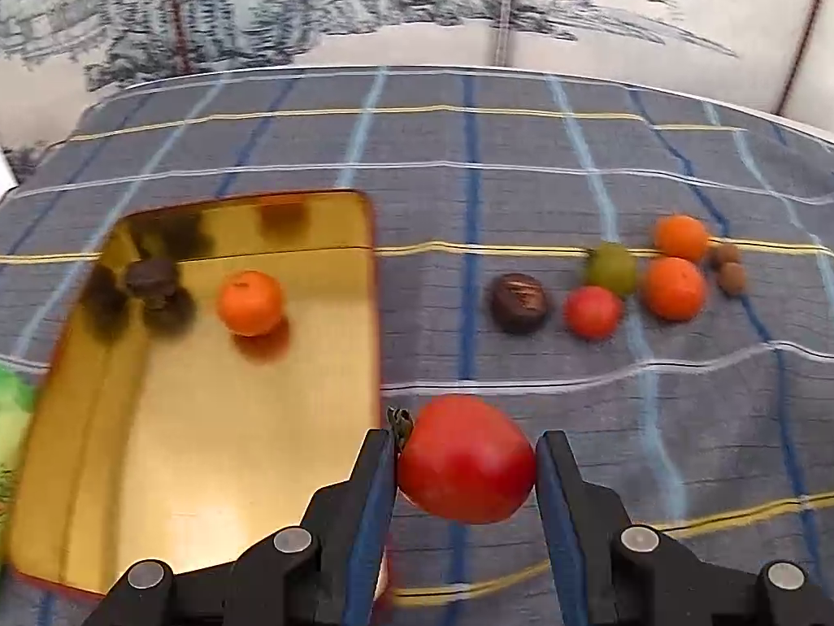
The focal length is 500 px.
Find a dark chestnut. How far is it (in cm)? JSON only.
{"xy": [152, 278], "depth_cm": 26.2}
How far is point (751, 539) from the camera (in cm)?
20.8
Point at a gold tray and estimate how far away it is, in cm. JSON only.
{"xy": [211, 457], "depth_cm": 22.5}
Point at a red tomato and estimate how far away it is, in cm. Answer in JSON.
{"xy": [467, 469], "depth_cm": 11.0}
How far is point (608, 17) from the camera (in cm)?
62.7
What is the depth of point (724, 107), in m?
0.57
